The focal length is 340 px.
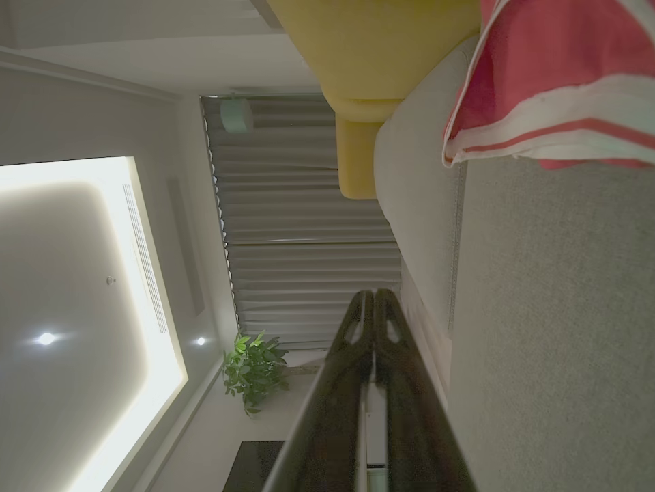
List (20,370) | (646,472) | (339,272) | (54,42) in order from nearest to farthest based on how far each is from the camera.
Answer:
(646,472), (54,42), (20,370), (339,272)

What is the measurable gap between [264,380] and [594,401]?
11.912ft

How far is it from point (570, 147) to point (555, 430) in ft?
0.543

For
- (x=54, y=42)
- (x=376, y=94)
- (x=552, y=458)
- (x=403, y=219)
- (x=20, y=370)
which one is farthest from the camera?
(x=20, y=370)

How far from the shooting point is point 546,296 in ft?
0.629

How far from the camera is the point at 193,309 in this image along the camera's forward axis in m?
3.794

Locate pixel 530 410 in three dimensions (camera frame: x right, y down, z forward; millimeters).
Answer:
(138, 112, 205)

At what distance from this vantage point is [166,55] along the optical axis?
2046mm

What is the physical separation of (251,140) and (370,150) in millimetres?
1519

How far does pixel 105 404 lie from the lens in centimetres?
277.4

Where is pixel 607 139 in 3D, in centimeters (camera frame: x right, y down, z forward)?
(8.3, -3.2, 9.2)

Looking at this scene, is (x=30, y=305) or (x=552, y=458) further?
(x=30, y=305)

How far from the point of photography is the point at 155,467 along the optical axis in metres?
2.822

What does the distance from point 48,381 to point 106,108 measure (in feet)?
6.387

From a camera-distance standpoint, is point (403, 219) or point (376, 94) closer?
point (403, 219)

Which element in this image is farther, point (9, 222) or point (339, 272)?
point (339, 272)

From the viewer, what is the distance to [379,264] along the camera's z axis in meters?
3.938

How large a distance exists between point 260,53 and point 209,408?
3.209 metres

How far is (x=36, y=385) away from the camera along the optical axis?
2227 millimetres

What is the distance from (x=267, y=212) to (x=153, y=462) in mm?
2548

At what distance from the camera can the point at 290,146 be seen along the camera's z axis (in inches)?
144.31

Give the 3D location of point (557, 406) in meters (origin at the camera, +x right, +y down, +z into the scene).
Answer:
(0.136, 0.095, 0.177)

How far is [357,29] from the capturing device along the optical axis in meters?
0.595
